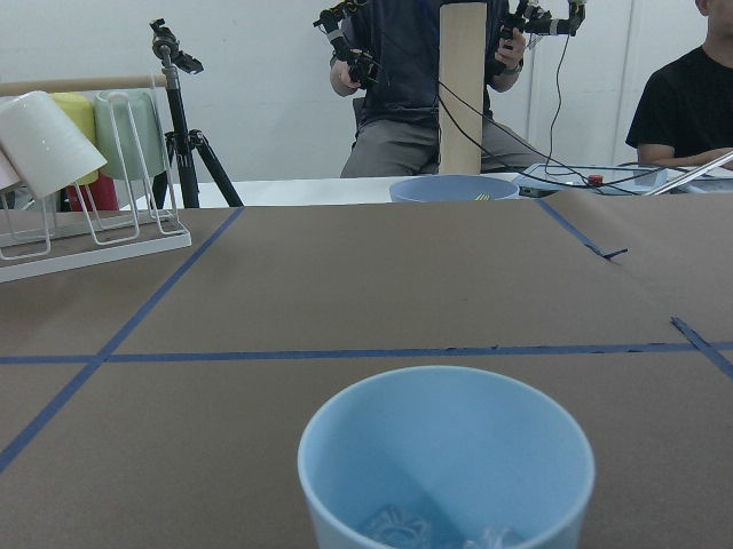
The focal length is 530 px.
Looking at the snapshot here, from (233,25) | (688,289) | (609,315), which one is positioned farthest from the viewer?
(233,25)

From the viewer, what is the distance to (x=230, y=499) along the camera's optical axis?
0.793 ft

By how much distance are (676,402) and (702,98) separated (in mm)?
1576

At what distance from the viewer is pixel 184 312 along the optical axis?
427 millimetres

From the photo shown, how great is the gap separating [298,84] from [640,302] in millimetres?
2260

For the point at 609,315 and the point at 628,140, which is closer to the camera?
the point at 609,315

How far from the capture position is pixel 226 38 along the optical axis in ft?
7.677

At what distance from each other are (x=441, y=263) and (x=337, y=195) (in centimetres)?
74.2

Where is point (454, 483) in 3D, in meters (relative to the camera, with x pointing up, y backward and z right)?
(-0.069, -0.179, 0.029)

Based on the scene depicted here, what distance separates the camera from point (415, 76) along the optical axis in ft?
5.314

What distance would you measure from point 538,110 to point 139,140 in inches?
89.19

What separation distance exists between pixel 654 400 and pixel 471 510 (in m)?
0.173

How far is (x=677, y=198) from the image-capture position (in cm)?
69.1

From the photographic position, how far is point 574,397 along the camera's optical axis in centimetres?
30.3

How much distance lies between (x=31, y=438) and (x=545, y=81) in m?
2.554

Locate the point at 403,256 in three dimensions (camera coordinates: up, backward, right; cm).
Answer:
(2.1, -52.5, 3.6)

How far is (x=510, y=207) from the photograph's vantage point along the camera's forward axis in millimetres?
678

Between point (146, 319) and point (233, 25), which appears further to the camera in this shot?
point (233, 25)

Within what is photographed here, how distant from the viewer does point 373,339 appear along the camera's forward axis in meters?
0.376

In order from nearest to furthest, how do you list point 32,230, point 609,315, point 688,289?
point 609,315 → point 688,289 → point 32,230

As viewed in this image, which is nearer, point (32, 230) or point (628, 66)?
point (32, 230)

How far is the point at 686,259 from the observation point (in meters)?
0.494

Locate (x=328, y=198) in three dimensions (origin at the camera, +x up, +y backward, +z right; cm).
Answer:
(17.7, -119.3, -8.7)
